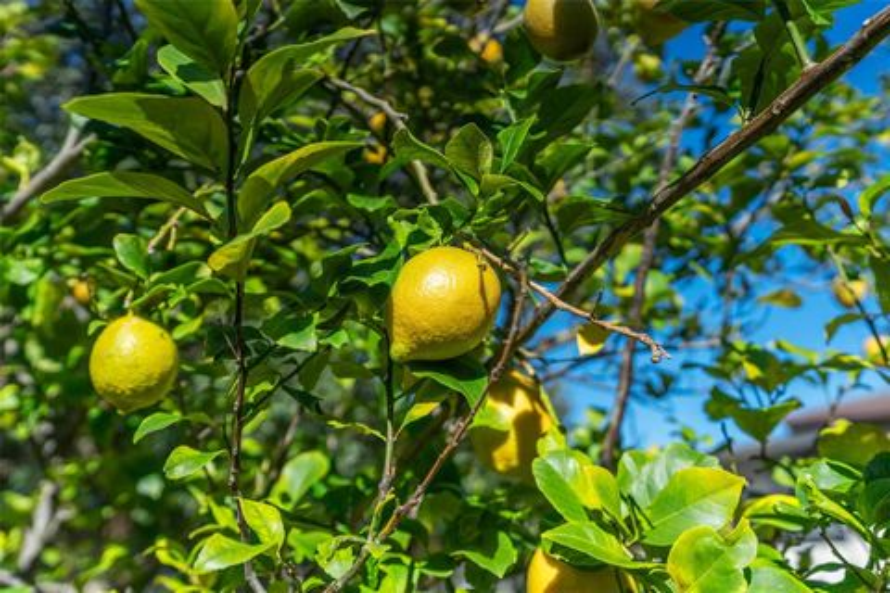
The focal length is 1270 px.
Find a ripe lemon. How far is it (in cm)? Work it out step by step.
Position in the image: (442, 304)
Endpoints: (392, 356), (483, 262)
Size in pixels = √((483 - 392)² + (356 - 262)²) = 131 px
True size ≈ 8.4 cm
Distance = focal length · true size / size in pixels = 1270 · 8.4 / 131 = 81.4 cm
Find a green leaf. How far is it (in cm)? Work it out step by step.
Position in the image: (125, 189)
Endpoints: (47, 191), (203, 204)
Size in pixels = √((203 - 47)² + (204 - 191)²) = 157 px
True size ≈ 9.5 cm
Distance = focal length · true size / size in pixels = 1270 · 9.5 / 157 = 76.8 cm
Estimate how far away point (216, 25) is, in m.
0.72
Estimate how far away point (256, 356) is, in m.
0.87
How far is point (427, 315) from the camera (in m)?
0.80
